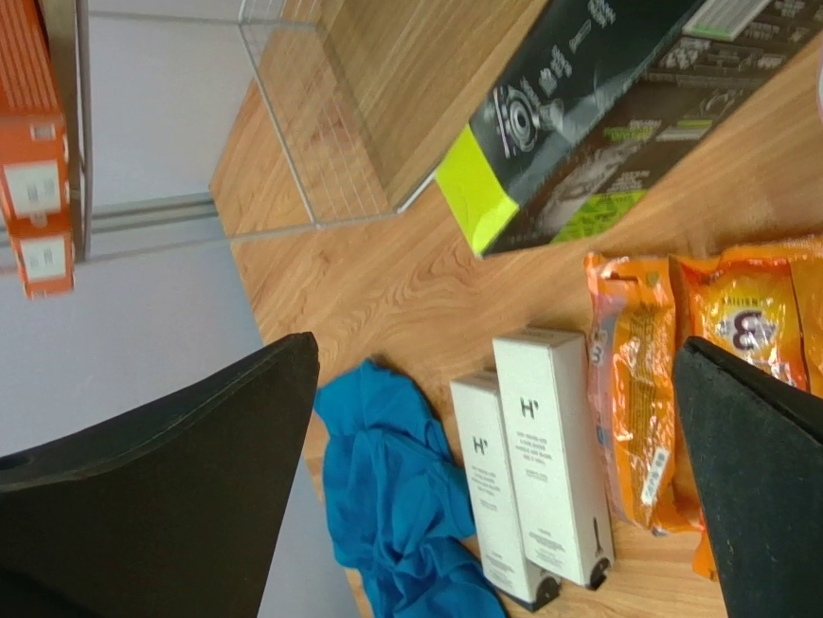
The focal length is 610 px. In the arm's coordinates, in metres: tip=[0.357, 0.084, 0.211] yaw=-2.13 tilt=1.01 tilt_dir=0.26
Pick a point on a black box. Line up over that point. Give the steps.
Black box: at (621, 77)
Where the gripper would land: (819, 238)
Gap right in the image ≈ -0.038 m
Gap up in the image ≈ 0.066 m
Image right, in the arm's axes = (cos(yaw), sin(yaw)) = (cos(-2.13), sin(-2.13)) = (-0.531, -0.848)
Image up, in the arm's axes = (-sin(yaw), cos(yaw)) = (0.848, -0.531)
Move = gap right * image right + gap up * image up = -0.038 * (-0.531, -0.848) + 0.066 * (0.848, -0.531) = (0.076, -0.003) m
New position = tip + move = (0.357, 0.084) + (0.076, -0.003) = (0.433, 0.081) m
Length of the move = sqrt(0.076^2 + (-0.003)^2) = 0.076 m
Lined up before the move (within 0.02 m)? 0.076 >= 0.02, so no
